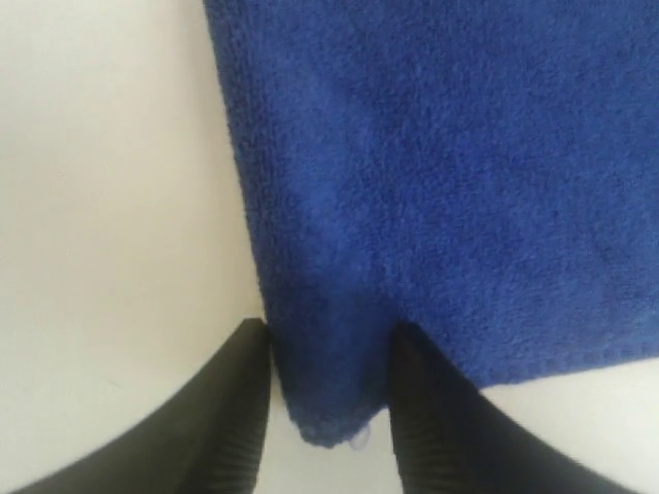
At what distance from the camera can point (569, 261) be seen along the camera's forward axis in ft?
0.41

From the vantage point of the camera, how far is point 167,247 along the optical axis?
123 millimetres

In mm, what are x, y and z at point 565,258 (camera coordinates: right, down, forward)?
(58, 8, 126)

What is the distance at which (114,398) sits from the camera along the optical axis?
12.4 cm

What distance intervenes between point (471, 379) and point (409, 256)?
34 millimetres

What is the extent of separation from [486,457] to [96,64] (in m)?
0.11

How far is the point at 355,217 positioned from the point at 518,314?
47 mm

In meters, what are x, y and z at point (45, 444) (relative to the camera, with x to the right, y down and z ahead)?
(-0.068, 0.052, 0.124)

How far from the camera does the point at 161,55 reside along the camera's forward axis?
11.9 centimetres

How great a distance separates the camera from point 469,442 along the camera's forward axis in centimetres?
7.1

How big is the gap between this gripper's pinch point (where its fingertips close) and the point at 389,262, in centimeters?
2.8

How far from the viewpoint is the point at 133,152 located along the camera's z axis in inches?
4.74

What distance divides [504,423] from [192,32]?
0.341ft

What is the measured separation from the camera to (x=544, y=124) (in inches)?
4.87

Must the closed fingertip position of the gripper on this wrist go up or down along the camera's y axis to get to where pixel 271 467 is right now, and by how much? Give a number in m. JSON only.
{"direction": "down", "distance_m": 0.029}

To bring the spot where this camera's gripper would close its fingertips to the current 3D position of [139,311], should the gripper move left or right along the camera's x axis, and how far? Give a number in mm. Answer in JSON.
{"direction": "left", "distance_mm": 45}

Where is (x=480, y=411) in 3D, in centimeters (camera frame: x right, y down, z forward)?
(2.4, 2.9, 8.1)

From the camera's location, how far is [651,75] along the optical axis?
12.5cm

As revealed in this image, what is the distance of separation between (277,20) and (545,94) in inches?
2.59

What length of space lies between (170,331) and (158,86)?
59mm

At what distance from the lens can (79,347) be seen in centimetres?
12.3

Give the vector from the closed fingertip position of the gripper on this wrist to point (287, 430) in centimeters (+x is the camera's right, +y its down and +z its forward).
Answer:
(-1.0, 2.0, 0.8)
